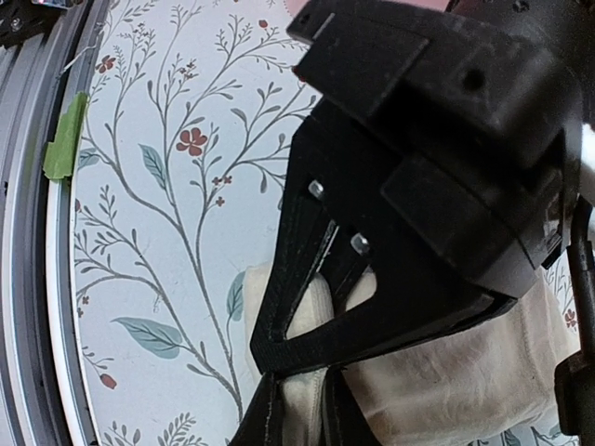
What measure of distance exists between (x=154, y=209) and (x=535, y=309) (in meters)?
0.19

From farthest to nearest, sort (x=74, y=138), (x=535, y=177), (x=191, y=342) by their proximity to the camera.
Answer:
(x=74, y=138) → (x=191, y=342) → (x=535, y=177)

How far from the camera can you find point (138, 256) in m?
0.13

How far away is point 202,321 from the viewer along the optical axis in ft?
0.41

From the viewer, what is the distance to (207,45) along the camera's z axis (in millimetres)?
168

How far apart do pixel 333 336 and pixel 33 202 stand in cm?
18.3

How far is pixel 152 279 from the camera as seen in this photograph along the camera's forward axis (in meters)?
0.13

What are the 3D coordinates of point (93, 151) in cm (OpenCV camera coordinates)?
(-10.9, -3.7, 14.2)

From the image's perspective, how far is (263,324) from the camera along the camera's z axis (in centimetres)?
10.0

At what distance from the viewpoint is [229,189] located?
143mm

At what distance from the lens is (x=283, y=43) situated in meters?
0.17

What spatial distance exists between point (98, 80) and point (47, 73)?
0.06 metres

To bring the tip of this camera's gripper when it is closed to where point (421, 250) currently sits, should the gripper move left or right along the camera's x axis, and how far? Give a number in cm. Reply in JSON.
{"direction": "right", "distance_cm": 1.9}

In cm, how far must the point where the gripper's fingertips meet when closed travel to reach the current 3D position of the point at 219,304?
5.2

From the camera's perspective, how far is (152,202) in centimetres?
13.8

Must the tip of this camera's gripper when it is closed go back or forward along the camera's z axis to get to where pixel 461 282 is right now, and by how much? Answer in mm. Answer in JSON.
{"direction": "back", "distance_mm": 48}

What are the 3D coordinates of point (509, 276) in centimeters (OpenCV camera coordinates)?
(3.8, 1.0, 4.8)

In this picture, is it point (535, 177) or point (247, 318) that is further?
point (247, 318)

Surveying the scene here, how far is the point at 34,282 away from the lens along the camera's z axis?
133mm

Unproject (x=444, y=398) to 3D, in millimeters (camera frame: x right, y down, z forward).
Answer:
(61, 75, 109)

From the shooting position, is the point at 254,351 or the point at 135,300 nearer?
the point at 254,351

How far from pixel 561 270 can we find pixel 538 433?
10.1 cm

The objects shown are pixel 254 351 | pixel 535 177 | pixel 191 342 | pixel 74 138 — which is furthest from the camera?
pixel 74 138

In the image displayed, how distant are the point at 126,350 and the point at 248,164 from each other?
103 mm

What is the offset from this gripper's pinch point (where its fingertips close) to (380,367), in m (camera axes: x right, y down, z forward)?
(0.030, 0.005, 0.018)

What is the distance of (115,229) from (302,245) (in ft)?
0.32

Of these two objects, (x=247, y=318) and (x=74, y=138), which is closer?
(x=247, y=318)
